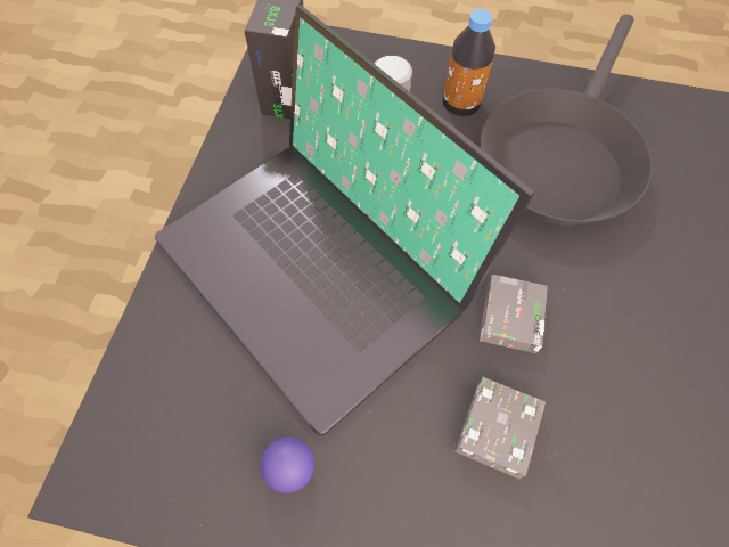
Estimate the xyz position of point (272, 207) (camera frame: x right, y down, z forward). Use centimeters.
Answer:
(-12.7, -9.0, 76.2)

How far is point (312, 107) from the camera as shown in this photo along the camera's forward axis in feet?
2.352

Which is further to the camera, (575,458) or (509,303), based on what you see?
(509,303)

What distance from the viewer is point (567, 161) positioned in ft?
2.691

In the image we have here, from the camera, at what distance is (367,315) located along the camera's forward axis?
0.690m

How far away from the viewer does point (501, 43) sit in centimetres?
226.9

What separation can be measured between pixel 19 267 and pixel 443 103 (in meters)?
1.525

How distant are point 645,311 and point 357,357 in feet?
1.240

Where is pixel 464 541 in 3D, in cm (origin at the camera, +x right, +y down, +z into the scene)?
(10.6, 28.4, 58.4)

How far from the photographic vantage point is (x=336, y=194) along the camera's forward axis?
30.54 inches

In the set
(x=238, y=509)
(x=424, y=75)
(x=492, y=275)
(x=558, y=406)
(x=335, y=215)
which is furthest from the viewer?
(x=424, y=75)

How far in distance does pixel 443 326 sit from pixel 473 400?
0.320ft

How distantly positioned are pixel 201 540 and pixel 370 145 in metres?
0.478

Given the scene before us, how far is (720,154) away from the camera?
83.6cm

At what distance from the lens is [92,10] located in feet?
7.619

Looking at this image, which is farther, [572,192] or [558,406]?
[572,192]

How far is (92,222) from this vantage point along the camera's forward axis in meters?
1.834
